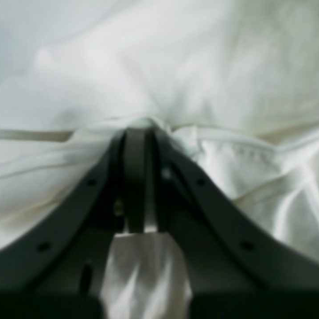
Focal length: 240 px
Please determine whether the point at (123, 92) is closer to the camera than the point at (80, 200).
[a] No
[b] Yes
-> [a]
Could you estimate how far the point at (206, 244) is from the camera?
[a] 6.9 cm
[b] 3.8 cm
-> [a]
how far is it the point at (235, 275) to the point at (206, 244)
-> 1.4 cm
Is the point at (54, 252) farther from the camera than the point at (131, 173), or is it the other way around?
[a] the point at (54, 252)
[b] the point at (131, 173)
-> [b]
